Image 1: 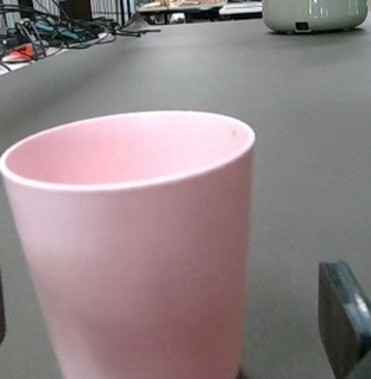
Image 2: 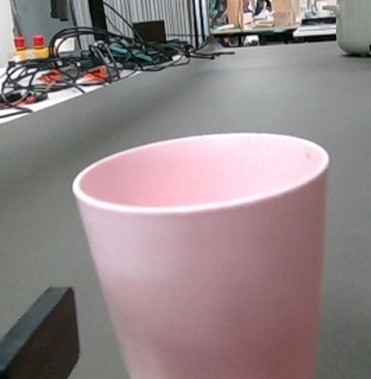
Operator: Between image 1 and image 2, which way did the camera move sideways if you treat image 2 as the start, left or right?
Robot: right
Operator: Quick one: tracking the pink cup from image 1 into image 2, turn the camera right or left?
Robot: right
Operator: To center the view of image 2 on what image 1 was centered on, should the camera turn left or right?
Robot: right
